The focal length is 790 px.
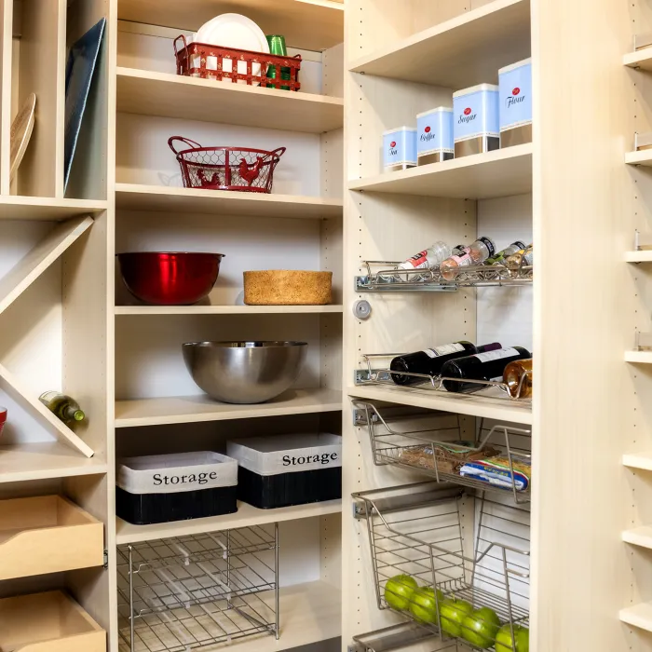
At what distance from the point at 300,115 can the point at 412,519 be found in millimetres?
1130

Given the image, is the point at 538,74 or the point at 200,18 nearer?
the point at 538,74

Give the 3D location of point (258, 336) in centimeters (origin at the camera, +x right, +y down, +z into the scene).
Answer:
(-20, 3, 237)

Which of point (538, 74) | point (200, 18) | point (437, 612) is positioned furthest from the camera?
point (200, 18)

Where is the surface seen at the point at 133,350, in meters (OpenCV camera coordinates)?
(-0.53, 0.07, 2.19)

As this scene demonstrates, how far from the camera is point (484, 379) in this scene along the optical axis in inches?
68.0

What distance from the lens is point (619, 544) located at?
5.10 feet

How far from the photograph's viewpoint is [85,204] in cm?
176

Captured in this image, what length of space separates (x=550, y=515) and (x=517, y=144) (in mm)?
688

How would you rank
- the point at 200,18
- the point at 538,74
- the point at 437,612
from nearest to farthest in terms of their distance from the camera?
the point at 538,74 < the point at 437,612 < the point at 200,18

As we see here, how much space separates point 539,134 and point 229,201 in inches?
33.2

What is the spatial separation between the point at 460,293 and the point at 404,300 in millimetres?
184

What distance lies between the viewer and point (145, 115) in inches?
86.3

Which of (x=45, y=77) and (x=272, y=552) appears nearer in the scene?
(x=45, y=77)

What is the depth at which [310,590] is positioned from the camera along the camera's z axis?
240 cm

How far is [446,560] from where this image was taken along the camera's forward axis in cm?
211

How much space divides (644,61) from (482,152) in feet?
1.16

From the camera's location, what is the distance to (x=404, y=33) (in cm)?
203

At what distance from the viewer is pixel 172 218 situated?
7.33ft

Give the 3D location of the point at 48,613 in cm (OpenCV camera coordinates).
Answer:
(-70, 72, 199)

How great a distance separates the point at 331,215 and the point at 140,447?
2.80 feet

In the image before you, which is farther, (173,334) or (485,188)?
(173,334)

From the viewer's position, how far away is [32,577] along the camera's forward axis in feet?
6.92
